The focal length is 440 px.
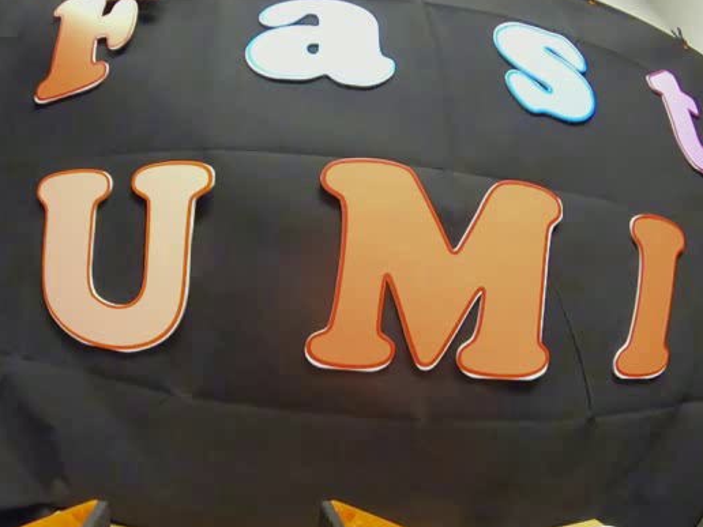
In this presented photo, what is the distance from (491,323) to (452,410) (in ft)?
0.483

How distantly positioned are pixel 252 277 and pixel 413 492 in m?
0.462

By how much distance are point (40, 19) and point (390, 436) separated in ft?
3.711

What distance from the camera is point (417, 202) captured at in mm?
587

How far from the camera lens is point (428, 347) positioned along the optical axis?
578 mm

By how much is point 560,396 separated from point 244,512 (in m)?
0.536

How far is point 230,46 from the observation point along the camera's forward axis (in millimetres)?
618

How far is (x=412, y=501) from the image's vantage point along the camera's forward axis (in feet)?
2.012

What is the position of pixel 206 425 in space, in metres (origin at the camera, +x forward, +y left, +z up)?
(0.546, 0.194, -0.259)

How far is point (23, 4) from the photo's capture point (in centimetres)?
63.0

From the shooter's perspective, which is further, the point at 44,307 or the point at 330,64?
the point at 330,64

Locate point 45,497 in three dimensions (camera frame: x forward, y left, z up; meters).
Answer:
(0.502, 0.492, -0.459)

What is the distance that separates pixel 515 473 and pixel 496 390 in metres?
0.191

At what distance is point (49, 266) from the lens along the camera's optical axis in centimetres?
53.5

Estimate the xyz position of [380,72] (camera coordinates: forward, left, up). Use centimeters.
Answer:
(62.5, -6.7, 33.3)

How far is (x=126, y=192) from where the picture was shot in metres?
0.563

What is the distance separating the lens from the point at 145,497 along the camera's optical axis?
536mm

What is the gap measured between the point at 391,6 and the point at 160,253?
24.59 inches

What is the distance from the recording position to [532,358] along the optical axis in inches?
22.91
